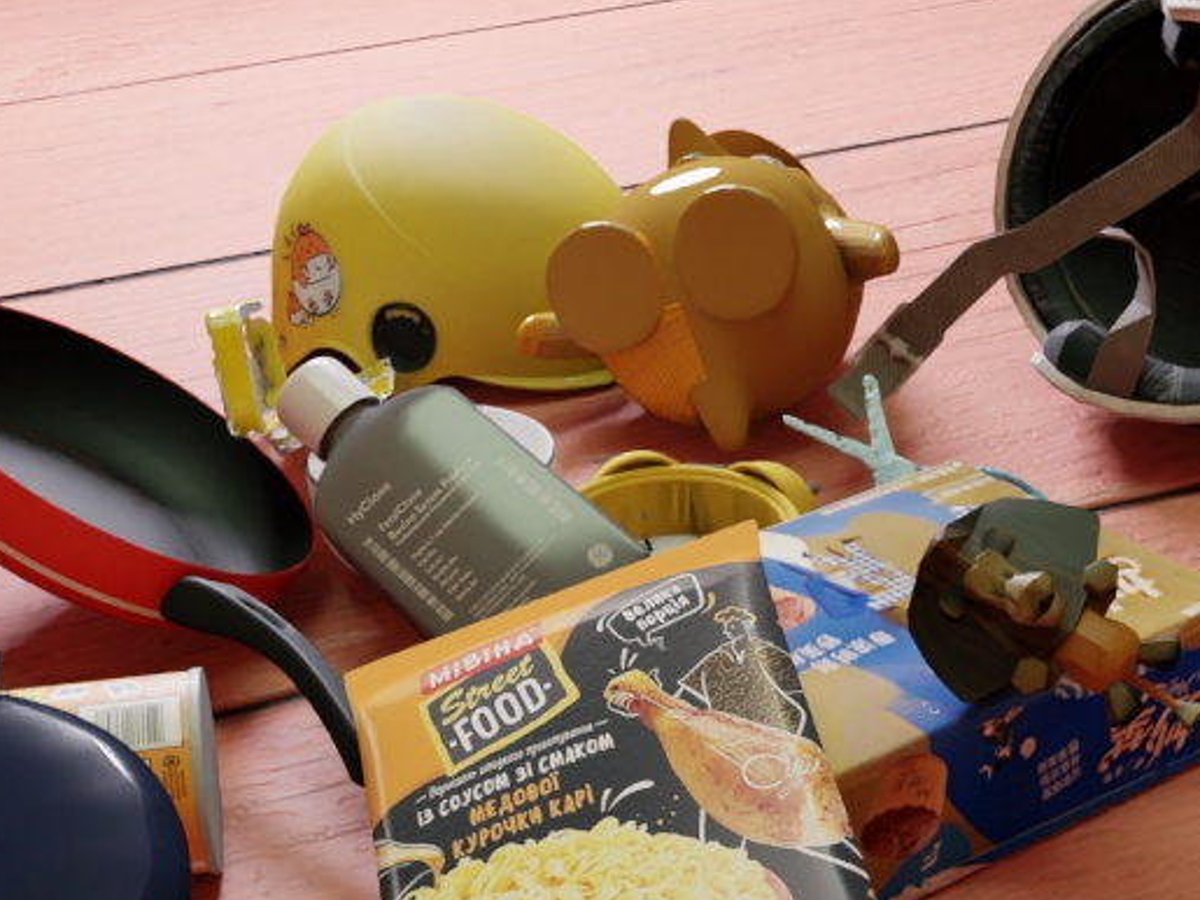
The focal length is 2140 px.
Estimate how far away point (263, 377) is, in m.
1.01
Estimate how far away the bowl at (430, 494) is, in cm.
96.7
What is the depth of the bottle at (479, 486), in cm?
87.3
